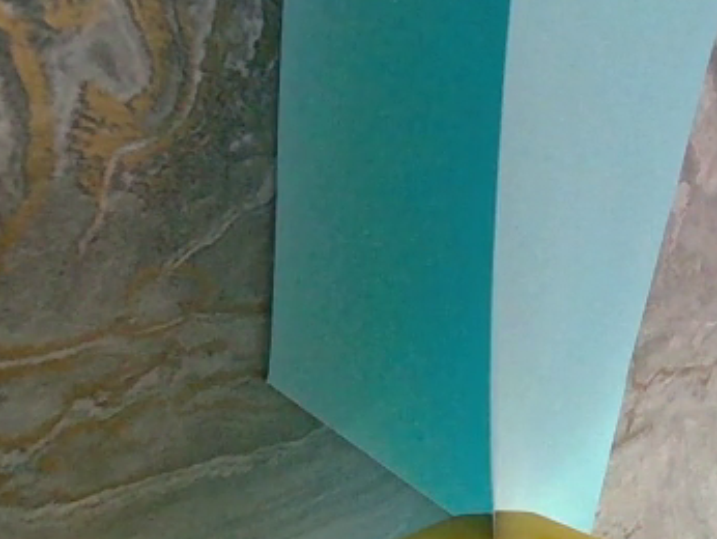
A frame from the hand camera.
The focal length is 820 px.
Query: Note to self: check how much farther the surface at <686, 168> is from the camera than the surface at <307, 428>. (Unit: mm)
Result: 57 millimeters
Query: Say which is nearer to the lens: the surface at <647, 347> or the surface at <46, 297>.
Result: The surface at <46, 297>
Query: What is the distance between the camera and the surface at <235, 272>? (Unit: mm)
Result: 87 millimeters
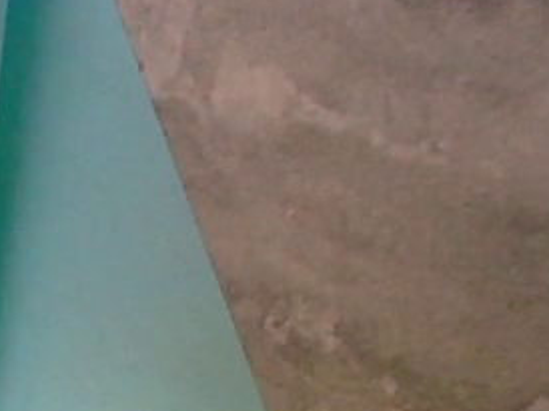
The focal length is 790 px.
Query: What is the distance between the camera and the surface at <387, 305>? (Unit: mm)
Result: 69 millimeters
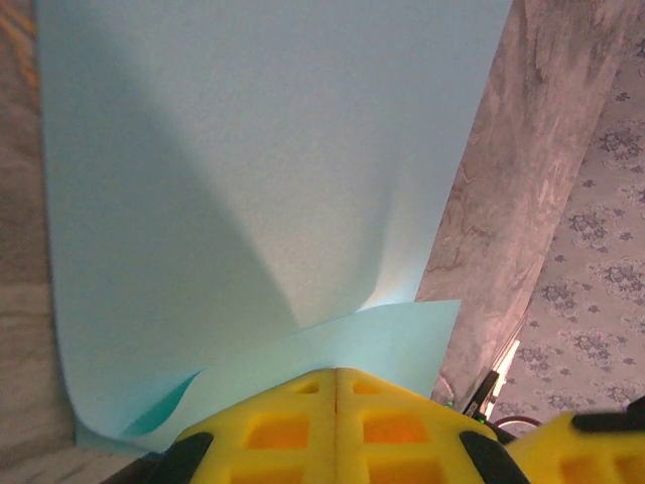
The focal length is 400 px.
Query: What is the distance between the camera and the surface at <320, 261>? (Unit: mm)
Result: 80 millimeters
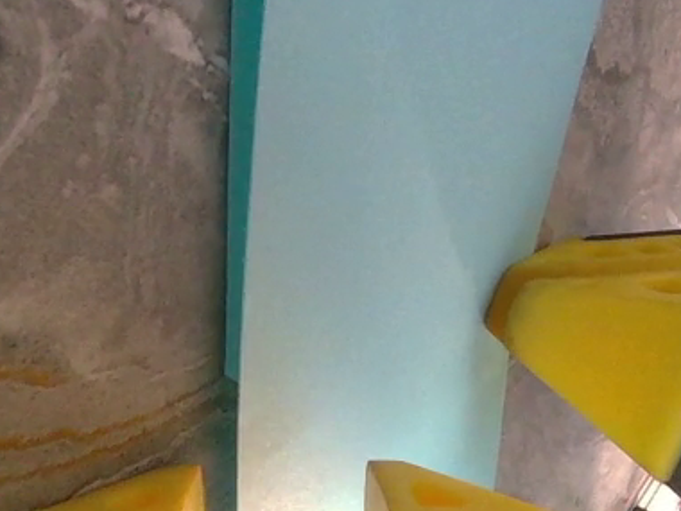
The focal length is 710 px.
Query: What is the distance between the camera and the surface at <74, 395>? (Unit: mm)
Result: 73 millimeters
